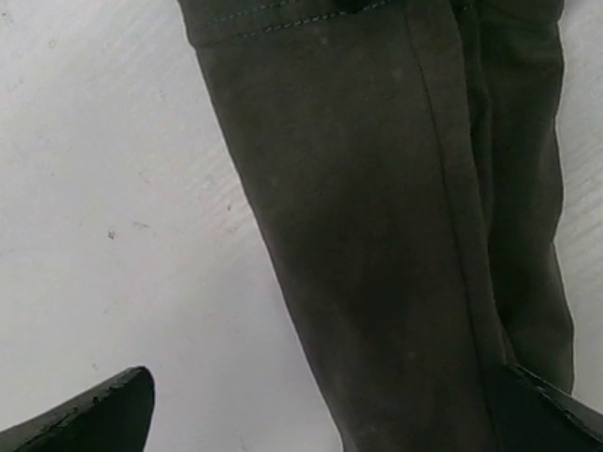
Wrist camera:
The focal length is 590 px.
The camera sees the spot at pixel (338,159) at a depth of 15 centimeters.
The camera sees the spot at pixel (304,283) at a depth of 16 centimeters.
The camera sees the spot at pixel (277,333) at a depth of 20 centimeters.
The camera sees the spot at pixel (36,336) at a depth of 23 centimeters.
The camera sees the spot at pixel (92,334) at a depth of 23 centimeters.
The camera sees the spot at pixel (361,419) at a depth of 17 centimeters.
